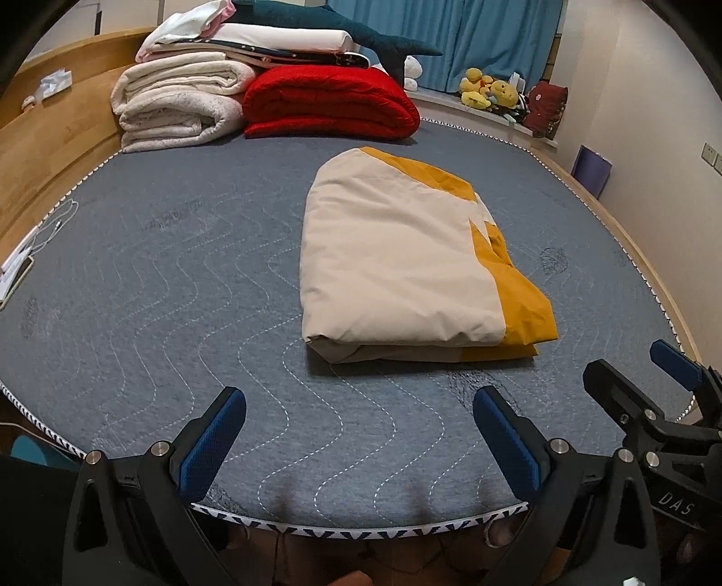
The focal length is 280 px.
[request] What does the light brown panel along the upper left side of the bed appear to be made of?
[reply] Wood or a wood-like material.
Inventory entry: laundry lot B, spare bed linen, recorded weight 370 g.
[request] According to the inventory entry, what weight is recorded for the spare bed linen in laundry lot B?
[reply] The recorded weight is 370 g.
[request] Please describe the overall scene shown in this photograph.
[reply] The photograph shows a bedroom in which a grey mattress with wavy stitching fills most of the view, with a beige and mustard-yellow textile resting on it. Further back are a pile of white and red bedding, blue curtains and some yellow plush toys. Dark gripper jaws with blue pads are visible along the lower edge.
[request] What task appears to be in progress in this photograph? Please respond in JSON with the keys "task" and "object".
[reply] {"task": "folding or arranging bedding", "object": "beige and mustard-yellow textile"}
[request] closer to camera: the red quilt at pixel <330, 103> or the grey quilted mattress at pixel <158, 293>?
[reply] The grey quilted mattress
